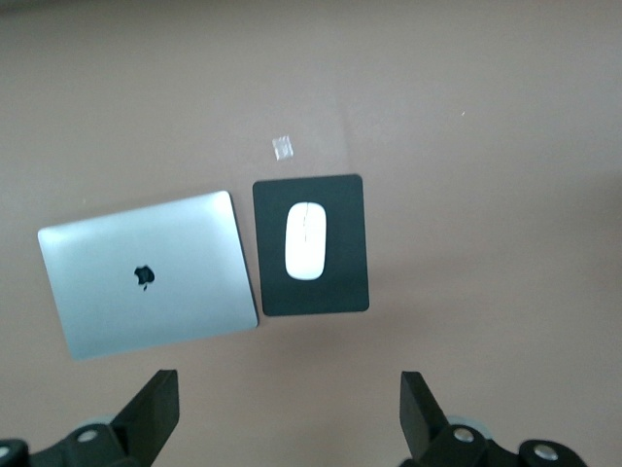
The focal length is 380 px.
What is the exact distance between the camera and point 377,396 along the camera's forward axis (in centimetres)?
58.3

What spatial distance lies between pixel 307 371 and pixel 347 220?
9.49 inches

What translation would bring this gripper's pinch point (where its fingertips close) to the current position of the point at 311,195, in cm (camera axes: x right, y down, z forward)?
(0.7, -12.5, 39.2)

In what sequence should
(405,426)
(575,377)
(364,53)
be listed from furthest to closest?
(575,377)
(364,53)
(405,426)

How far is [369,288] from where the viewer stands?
0.57 metres

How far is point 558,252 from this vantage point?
0.55 metres

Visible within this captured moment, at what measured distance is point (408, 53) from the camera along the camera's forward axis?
53.2 centimetres

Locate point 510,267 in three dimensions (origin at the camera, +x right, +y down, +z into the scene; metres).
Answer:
(0.292, 0.043, 0.556)

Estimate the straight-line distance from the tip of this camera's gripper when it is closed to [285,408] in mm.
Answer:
475

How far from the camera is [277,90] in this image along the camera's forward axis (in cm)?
54.4

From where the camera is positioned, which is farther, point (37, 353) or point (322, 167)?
point (37, 353)

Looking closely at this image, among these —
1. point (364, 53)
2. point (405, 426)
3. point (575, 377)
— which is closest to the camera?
point (405, 426)

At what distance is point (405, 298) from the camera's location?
0.57 metres

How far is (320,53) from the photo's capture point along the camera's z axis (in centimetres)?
53.6

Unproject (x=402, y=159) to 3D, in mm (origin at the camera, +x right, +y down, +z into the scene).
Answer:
(129, -114, 547)

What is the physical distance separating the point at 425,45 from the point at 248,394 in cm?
58.4

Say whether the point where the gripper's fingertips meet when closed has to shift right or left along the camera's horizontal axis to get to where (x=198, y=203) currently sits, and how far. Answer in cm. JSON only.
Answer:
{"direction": "left", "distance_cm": 15.9}

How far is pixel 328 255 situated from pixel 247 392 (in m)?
0.25

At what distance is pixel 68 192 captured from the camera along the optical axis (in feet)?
1.87

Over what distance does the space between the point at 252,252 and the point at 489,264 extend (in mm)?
354

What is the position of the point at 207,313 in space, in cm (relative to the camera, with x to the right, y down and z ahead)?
(-16.2, 11.5, 57.0)

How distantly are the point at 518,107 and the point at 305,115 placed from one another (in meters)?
0.30

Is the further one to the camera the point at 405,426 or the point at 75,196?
the point at 75,196

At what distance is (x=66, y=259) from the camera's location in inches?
22.40

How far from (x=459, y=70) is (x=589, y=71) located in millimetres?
181

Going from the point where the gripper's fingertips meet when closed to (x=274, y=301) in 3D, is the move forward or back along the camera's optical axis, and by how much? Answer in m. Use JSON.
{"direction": "forward", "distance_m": 0.410}
